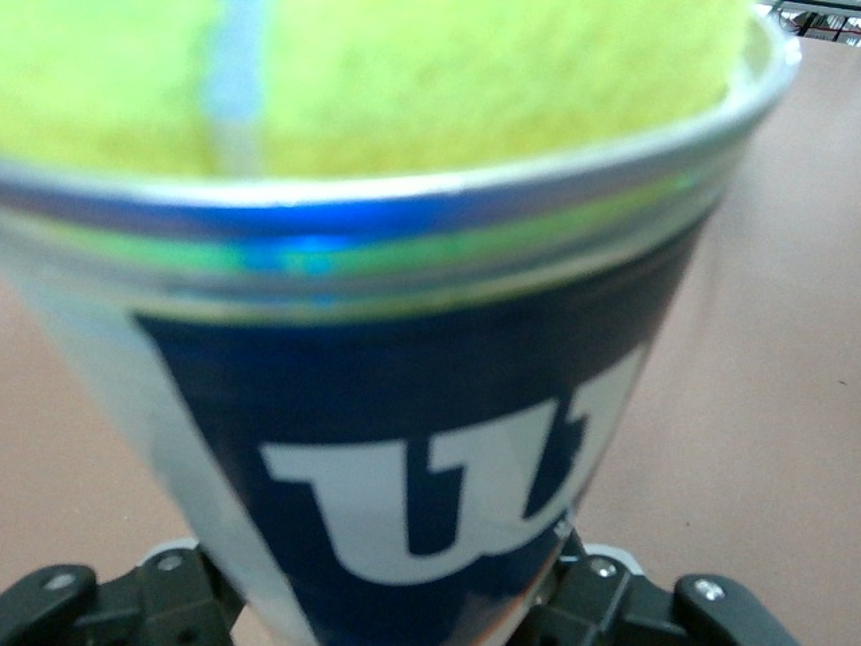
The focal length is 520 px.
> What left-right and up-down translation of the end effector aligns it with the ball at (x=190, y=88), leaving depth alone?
21 mm left, then 101 mm up
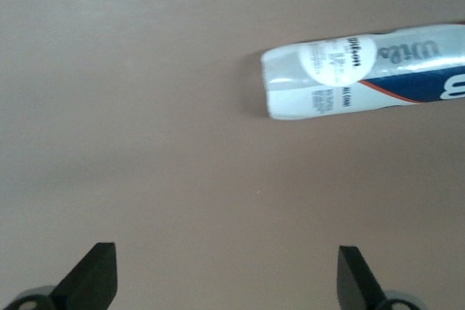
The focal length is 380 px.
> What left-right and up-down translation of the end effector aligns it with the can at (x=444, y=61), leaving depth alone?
181 mm right, then 103 mm up
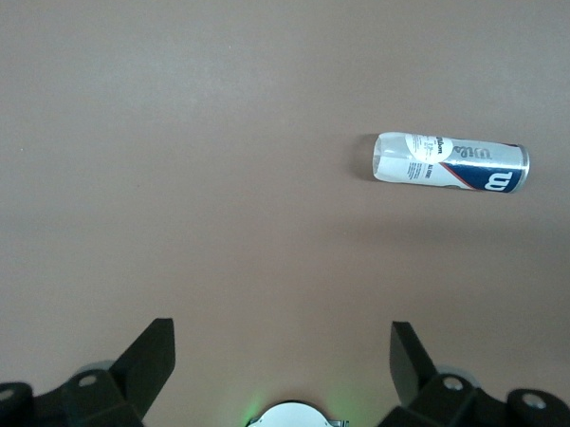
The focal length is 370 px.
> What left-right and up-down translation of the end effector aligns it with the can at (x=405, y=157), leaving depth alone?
151 mm right, then 96 mm up
